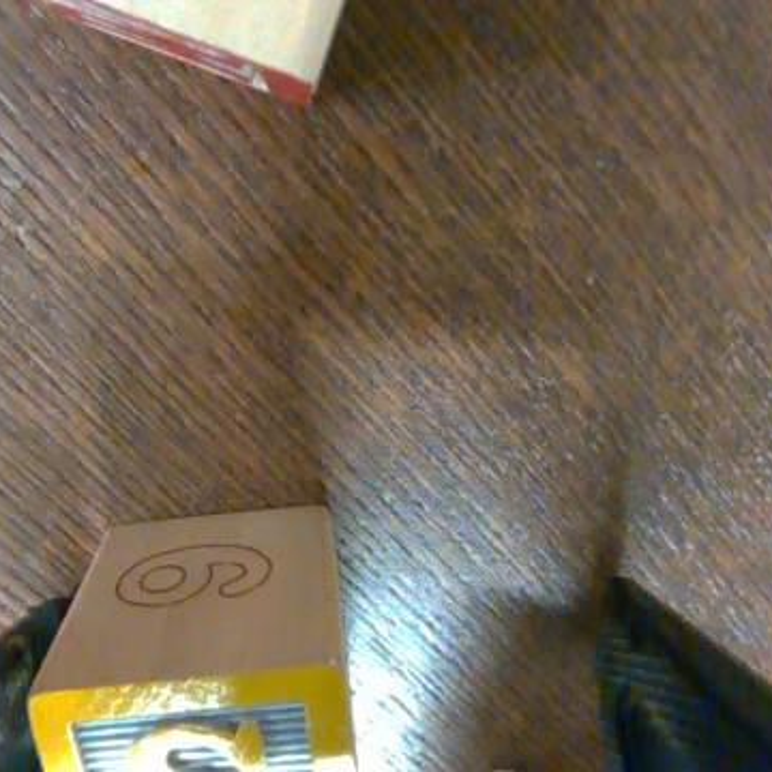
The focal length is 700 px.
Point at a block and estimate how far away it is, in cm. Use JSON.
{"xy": [189, 676], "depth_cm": 6.5}
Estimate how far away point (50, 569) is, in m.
0.10
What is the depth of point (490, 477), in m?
0.09
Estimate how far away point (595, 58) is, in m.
0.08
